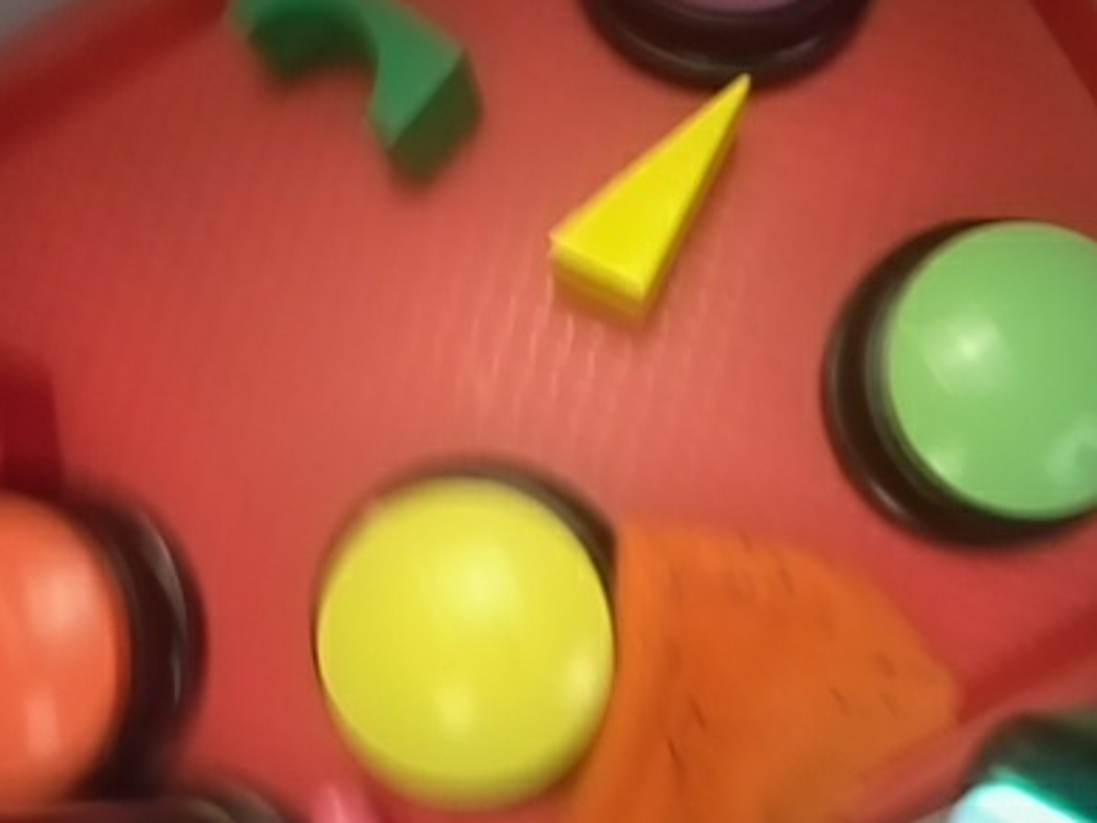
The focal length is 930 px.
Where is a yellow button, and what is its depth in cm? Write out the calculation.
Location: (463, 618)
Opposite edges: (465, 480), (465, 804)
Size in pixels = 804 - 480 = 324 px
Actual size ≈ 8.0 cm
Depth = focal length · actual size / size in pixels = 930 · 8.0 / 324 = 23.0 cm
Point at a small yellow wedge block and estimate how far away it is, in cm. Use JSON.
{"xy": [616, 246], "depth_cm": 22.5}
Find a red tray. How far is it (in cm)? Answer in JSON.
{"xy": [269, 328], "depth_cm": 26.3}
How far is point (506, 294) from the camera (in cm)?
26.0
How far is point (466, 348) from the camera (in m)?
0.260
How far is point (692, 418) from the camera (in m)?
0.256
